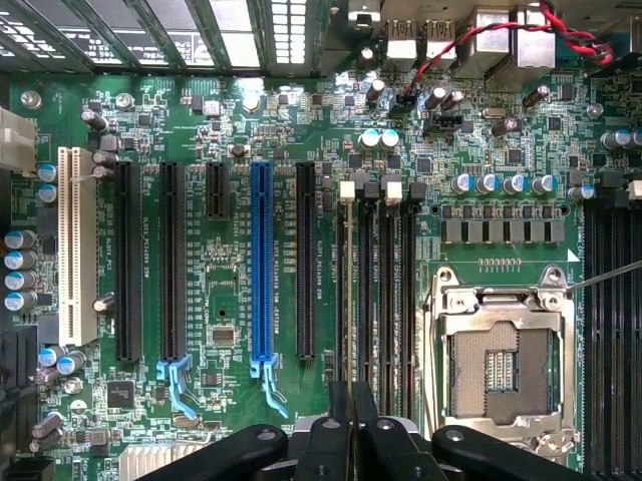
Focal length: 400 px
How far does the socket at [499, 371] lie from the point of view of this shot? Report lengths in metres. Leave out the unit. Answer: 0.194
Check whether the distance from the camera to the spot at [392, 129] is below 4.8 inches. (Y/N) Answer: N
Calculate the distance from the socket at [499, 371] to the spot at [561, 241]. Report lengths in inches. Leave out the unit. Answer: 2.8
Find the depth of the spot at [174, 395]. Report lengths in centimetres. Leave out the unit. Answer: 17.0
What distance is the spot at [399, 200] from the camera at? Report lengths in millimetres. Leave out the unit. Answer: 175
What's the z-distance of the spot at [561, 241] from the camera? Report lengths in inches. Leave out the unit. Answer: 7.6
